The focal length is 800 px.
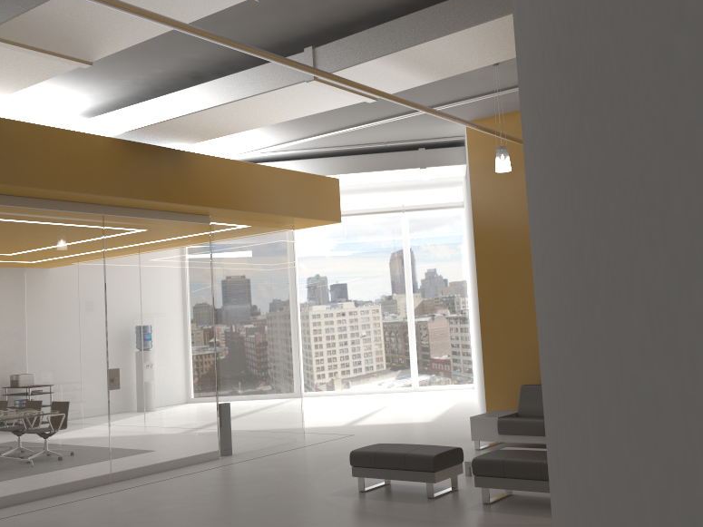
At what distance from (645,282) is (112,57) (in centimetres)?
764

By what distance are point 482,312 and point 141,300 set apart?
4.66 m

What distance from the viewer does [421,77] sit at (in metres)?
7.82

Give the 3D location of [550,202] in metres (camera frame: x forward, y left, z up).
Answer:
(2.67, -0.66, 0.20)

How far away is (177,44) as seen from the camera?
7889 mm

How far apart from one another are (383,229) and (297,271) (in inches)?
92.8

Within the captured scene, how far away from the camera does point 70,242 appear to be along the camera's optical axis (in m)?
9.32

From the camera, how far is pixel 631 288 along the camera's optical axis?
154 cm

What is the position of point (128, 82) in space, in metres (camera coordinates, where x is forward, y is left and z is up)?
(8.98, 2.49, 2.01)

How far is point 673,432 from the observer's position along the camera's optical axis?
131 centimetres

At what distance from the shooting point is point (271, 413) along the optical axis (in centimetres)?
1168

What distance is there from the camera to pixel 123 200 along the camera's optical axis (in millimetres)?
9455

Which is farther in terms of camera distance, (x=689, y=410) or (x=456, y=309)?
(x=456, y=309)

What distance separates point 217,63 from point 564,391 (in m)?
6.74

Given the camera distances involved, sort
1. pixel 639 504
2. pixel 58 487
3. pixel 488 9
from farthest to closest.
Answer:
pixel 58 487 → pixel 488 9 → pixel 639 504

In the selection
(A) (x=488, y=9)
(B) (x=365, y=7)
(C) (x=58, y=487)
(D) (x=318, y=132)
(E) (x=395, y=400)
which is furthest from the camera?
(E) (x=395, y=400)

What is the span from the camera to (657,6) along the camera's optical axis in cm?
122

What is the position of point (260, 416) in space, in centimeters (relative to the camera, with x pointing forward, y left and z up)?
(1150, 129, -218)

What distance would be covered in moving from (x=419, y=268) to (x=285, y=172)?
851 cm

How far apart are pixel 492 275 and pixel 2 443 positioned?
21.4 feet

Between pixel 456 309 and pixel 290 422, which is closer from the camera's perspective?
pixel 290 422

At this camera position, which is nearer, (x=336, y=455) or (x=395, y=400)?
(x=336, y=455)

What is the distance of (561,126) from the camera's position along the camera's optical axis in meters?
2.29
